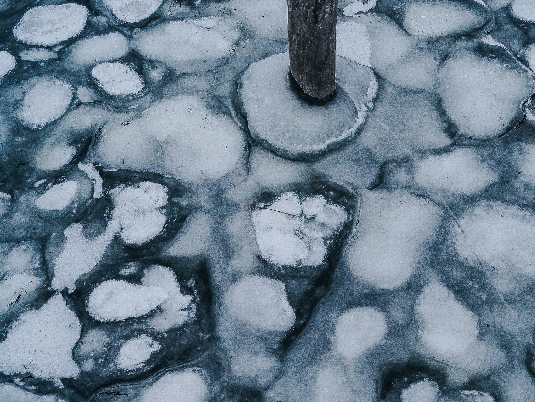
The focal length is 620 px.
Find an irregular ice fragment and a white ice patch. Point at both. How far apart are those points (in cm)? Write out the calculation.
Irregular ice fragment: at (51, 24), depth ~ 388.0 cm
White ice patch: at (35, 344), depth ~ 280.8 cm
Offset in the image plane ~ 188.4 cm
Depth offset = 388.0 - 280.8 = 107.2 cm
Straight-line distance = sqrt(offset in the image plane**2 + depth offset**2) = sqrt(188.4**2 + 107.2**2) = 216.8 cm
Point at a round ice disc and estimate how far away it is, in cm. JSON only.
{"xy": [300, 116], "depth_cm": 333.3}
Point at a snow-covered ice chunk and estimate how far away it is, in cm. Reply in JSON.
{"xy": [173, 141], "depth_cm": 338.8}
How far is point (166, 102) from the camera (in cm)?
352.6
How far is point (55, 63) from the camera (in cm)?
369.6
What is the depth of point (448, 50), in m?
3.771
